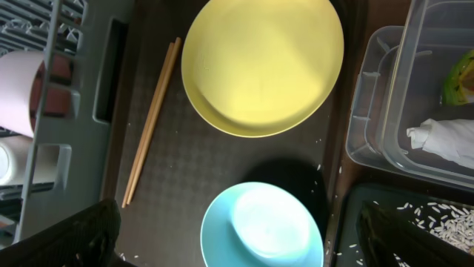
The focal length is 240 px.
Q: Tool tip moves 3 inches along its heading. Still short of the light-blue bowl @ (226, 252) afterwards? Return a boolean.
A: True
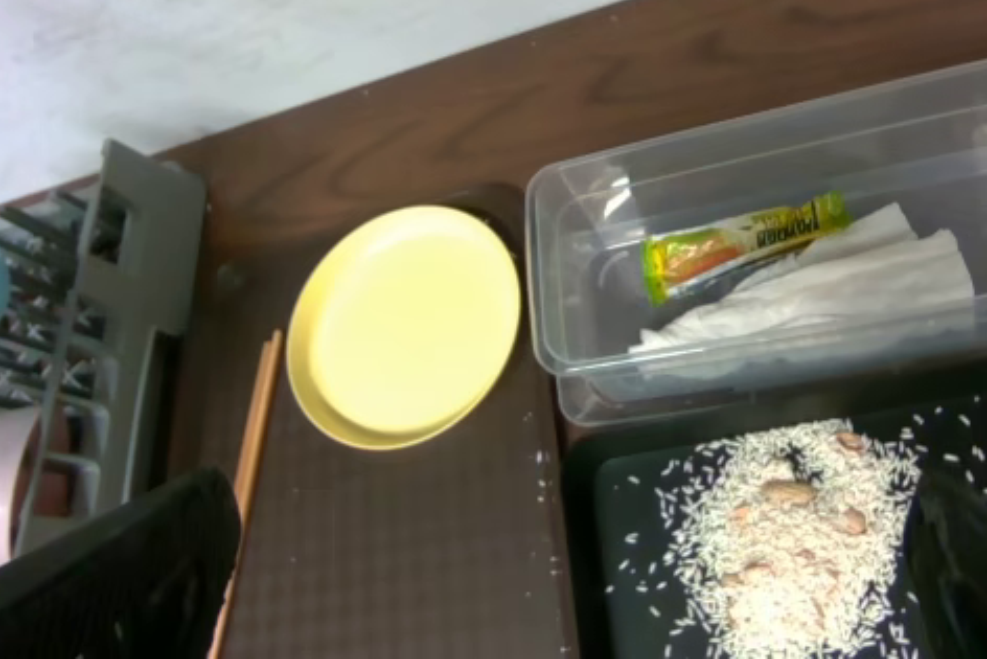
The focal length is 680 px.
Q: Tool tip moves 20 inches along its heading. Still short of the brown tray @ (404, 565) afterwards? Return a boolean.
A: False
